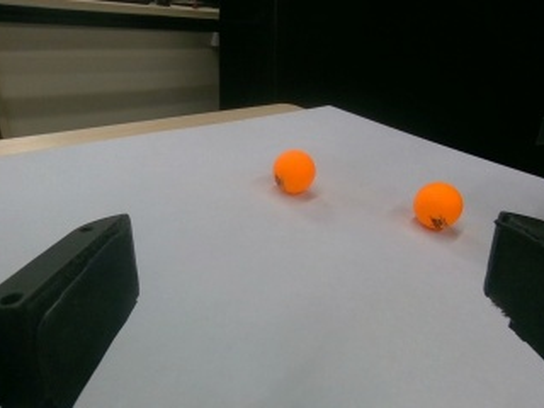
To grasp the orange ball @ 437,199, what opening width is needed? 1.5 in
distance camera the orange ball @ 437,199 12.0 in
